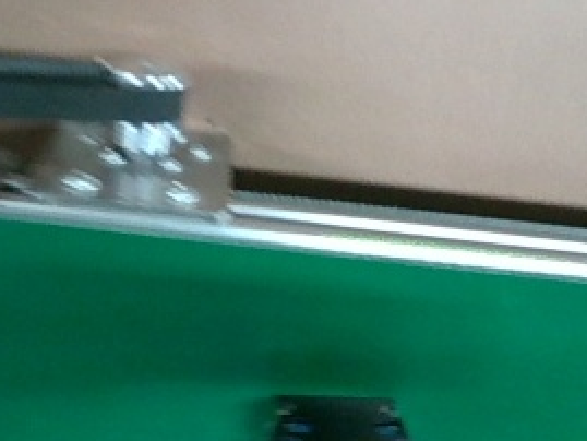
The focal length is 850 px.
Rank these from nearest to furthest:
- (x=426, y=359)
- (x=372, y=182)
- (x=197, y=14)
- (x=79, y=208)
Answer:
(x=79, y=208) → (x=426, y=359) → (x=197, y=14) → (x=372, y=182)

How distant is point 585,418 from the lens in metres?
0.234

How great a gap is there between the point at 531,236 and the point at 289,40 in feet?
0.303

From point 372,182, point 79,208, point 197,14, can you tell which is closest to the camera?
point 79,208

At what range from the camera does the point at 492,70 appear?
0.866 feet

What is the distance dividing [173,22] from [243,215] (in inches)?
2.91

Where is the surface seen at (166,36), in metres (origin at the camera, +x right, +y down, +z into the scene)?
(-0.038, -0.055, 0.251)

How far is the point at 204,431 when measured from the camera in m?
0.226

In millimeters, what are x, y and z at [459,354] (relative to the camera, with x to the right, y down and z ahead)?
(43, 35, 223)

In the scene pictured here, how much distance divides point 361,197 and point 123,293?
98 millimetres

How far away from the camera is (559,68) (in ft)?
0.871

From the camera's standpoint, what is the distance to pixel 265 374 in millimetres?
220

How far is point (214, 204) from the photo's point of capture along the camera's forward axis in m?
0.210

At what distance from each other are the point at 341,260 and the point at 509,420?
0.225ft

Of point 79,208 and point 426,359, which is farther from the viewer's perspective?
point 426,359

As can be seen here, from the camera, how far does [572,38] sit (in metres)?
0.262

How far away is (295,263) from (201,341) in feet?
0.104

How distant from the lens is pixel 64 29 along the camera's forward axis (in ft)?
0.814

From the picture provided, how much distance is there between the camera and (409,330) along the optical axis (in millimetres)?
219

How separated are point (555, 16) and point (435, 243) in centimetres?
9.4

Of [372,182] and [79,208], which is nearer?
[79,208]

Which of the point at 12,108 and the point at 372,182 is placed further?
the point at 372,182

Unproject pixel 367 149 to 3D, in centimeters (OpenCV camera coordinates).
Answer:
(2.4, -2.3, 27.1)
